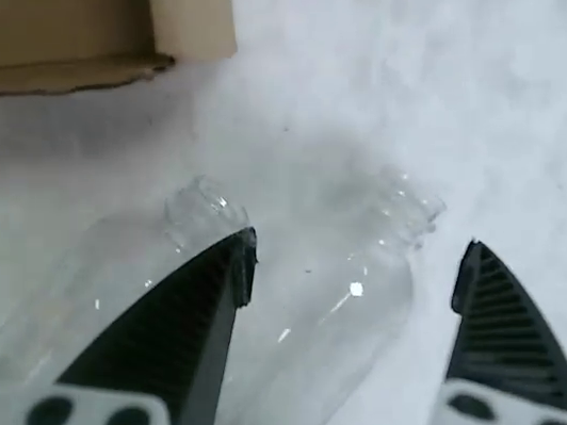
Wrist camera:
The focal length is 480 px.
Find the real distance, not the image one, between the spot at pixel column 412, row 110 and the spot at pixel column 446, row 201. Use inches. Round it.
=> I get 1 in.
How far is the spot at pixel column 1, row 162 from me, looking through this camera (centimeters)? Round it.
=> Approximately 15 cm.
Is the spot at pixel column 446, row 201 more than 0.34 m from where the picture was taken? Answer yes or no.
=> No.
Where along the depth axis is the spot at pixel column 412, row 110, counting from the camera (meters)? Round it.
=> 0.13 m, roughly.
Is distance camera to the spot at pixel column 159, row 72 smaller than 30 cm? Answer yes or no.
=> Yes.
